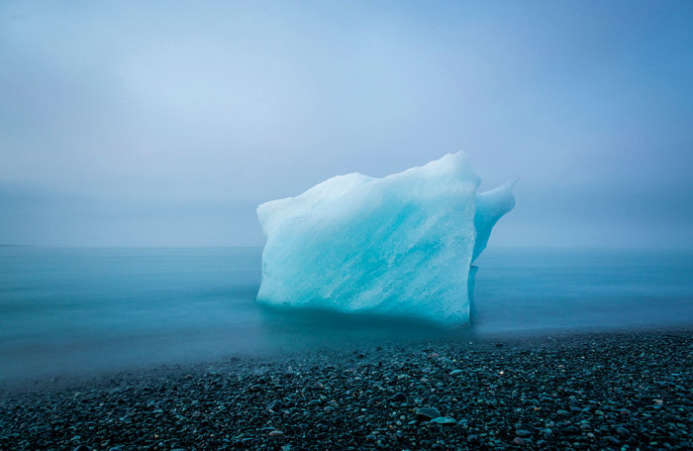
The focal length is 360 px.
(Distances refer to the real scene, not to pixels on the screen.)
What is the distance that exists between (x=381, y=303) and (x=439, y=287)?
4.42ft

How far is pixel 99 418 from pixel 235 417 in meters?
1.43

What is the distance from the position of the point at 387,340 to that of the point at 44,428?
5.07m

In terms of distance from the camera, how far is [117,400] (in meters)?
4.24

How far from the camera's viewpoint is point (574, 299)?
1313cm

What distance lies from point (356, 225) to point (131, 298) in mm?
9266

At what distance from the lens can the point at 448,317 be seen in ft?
26.0

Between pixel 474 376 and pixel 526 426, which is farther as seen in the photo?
pixel 474 376

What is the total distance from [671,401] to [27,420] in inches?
259

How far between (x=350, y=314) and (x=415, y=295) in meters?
1.65

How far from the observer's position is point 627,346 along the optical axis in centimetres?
634

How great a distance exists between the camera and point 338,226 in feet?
28.4

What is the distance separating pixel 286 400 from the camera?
395cm

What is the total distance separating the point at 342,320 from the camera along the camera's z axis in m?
8.69

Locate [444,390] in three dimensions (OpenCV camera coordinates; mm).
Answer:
(1098, 1850, 4109)

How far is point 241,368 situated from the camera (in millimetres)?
5578

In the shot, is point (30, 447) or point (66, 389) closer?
point (30, 447)

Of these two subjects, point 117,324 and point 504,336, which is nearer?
point 504,336

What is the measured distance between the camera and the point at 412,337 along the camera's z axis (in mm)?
7117

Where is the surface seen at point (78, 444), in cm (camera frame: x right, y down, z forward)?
(-233, 190, 317)

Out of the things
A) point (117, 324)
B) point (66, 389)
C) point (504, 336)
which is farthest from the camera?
point (117, 324)

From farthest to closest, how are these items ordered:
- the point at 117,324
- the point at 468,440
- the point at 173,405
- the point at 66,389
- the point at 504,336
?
the point at 117,324 → the point at 504,336 → the point at 66,389 → the point at 173,405 → the point at 468,440

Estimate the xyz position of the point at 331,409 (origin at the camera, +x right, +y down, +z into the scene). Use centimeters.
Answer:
(-15, 186, 368)
